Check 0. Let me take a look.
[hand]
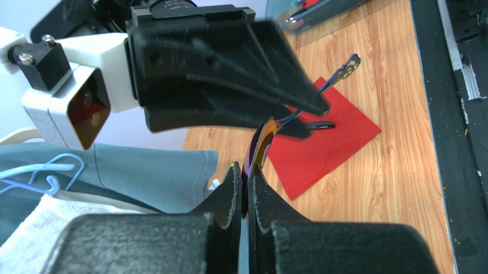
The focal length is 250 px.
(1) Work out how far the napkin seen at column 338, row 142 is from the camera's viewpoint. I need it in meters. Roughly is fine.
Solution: 0.45 m
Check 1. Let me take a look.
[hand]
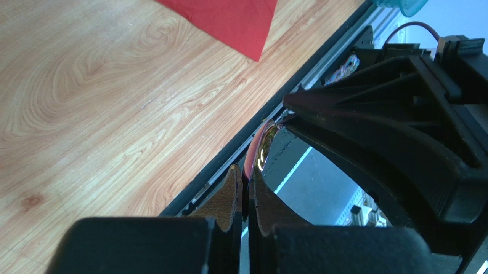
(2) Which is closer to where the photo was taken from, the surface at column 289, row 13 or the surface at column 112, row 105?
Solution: The surface at column 112, row 105
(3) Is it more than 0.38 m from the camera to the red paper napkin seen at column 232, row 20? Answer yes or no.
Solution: No
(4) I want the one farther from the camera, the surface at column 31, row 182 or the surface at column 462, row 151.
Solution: The surface at column 31, row 182
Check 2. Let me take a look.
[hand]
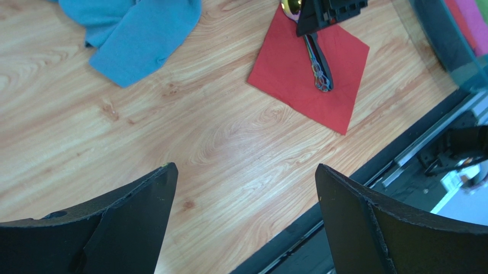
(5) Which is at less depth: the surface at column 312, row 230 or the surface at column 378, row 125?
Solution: The surface at column 312, row 230
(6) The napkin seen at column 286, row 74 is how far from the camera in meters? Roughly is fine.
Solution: 0.42 m
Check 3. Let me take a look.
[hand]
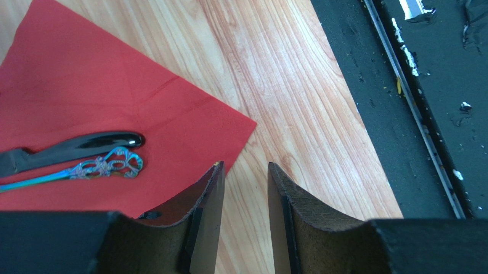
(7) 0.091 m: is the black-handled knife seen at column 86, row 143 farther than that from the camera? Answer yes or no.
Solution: Yes
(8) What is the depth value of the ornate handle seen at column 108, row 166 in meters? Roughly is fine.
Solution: 0.18 m
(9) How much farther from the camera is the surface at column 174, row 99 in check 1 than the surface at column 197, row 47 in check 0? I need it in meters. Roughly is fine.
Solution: 0.14 m
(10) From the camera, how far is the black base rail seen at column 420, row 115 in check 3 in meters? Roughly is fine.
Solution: 0.17 m
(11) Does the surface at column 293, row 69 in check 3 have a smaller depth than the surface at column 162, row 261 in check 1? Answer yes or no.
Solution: No
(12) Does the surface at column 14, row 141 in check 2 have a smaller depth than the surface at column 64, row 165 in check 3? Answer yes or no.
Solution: No
